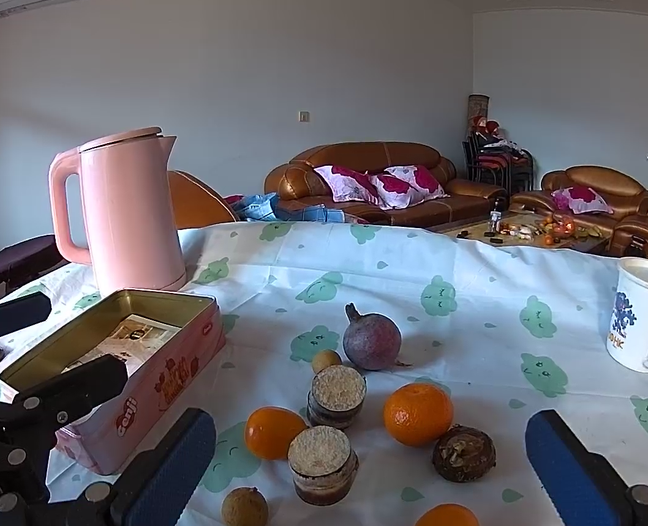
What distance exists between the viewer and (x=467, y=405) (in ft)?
0.854

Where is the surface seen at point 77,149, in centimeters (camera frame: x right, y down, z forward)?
(-34.3, -16.4, 42.2)

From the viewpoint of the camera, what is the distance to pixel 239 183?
9.252 feet

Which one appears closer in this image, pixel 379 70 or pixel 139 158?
pixel 139 158

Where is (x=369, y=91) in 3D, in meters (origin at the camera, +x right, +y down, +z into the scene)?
(0.388, -1.661, 3.338)

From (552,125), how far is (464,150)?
44.59 inches

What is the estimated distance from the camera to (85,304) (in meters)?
0.475

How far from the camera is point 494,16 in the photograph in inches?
146.13

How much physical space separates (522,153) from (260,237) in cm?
408.0

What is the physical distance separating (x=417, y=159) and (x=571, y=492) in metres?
3.661

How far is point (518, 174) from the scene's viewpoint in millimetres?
3700

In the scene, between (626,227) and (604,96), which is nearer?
(626,227)

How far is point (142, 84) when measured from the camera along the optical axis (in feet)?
7.129

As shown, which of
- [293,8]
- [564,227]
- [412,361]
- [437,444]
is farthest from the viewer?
[293,8]

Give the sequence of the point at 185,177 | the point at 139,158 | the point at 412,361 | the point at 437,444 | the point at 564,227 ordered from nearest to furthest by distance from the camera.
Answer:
the point at 437,444
the point at 412,361
the point at 139,158
the point at 185,177
the point at 564,227

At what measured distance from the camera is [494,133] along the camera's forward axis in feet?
12.851

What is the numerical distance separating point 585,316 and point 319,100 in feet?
10.152

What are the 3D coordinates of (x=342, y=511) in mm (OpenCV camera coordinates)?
(7, 143, 183)

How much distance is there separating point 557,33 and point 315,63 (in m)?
2.895

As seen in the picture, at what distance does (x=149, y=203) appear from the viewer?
456 mm

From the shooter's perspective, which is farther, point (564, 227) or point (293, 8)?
point (293, 8)

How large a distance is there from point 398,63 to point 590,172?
2262 mm

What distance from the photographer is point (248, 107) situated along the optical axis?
2.708 m
